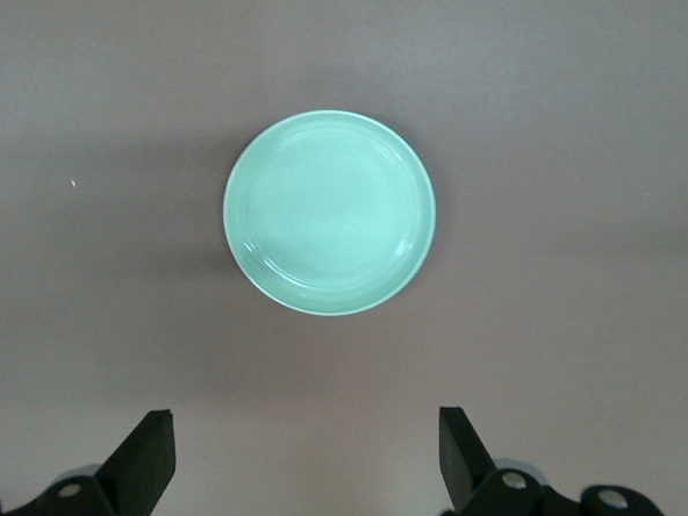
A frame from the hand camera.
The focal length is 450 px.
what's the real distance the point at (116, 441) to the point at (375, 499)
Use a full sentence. From the point at (116, 441) to the point at (375, 499) it is 12.8 inches.
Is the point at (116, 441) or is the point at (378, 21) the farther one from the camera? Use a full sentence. In this photo, of the point at (116, 441) and the point at (378, 21), the more distant one is the point at (116, 441).
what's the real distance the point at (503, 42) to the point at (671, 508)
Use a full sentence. As the crow flies, the point at (503, 42) to the point at (671, 508) is 23.0 inches.
